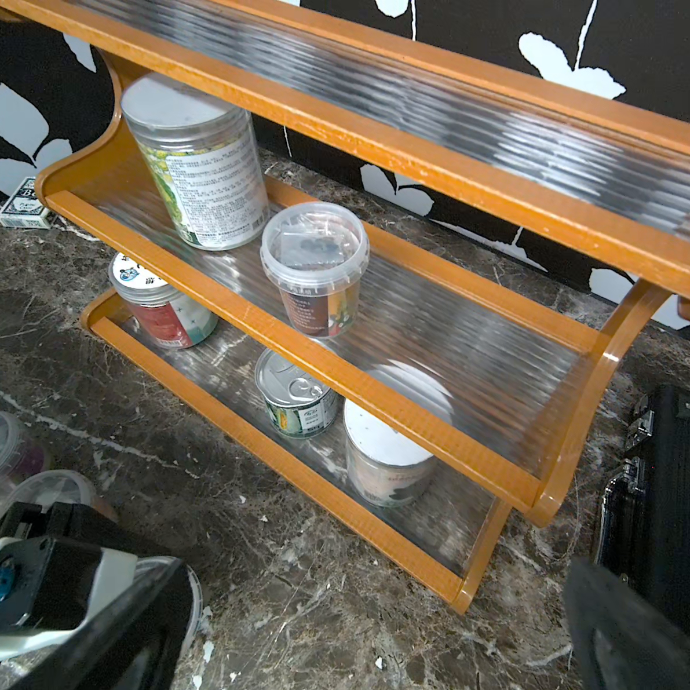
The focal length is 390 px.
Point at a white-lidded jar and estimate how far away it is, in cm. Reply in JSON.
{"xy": [193, 134], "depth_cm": 25.7}
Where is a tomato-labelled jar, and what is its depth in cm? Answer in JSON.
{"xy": [178, 322], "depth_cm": 41.4}
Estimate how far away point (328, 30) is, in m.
0.241
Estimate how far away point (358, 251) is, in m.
0.241
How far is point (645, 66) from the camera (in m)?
0.378
